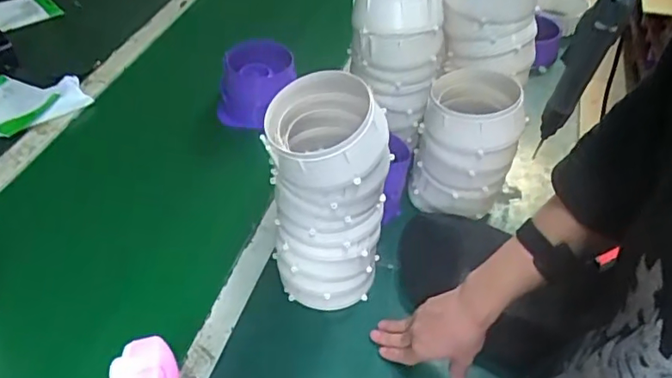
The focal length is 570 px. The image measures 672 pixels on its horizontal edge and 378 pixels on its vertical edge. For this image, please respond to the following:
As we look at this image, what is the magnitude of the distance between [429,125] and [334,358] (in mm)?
317

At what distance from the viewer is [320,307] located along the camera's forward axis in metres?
0.706

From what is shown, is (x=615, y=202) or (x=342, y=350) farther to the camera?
(x=342, y=350)

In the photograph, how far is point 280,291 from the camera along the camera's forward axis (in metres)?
0.718

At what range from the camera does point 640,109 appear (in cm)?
44.8

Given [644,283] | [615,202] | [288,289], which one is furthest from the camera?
[288,289]

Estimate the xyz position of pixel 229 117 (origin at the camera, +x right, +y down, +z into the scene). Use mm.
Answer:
(-183, -123, 968)

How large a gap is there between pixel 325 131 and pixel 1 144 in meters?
0.567

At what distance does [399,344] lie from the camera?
65.7 cm

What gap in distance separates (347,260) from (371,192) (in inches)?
3.88

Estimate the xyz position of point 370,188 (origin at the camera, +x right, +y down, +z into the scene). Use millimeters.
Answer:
(36, 0, 594)

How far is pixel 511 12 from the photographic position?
750mm

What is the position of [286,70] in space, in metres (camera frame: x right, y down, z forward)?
(-0.082, -0.198, 0.943)

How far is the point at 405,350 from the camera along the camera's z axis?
2.112ft

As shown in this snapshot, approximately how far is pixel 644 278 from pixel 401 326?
0.386 m

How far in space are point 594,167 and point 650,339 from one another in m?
0.220

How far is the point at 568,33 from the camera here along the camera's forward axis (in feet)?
3.505

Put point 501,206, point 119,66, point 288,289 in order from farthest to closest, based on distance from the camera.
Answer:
1. point 119,66
2. point 501,206
3. point 288,289

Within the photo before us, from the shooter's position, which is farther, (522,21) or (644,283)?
(522,21)

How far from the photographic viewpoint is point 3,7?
1.147m

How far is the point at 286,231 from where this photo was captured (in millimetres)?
648

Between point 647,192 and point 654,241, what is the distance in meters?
0.044

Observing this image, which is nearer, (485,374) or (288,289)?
(485,374)
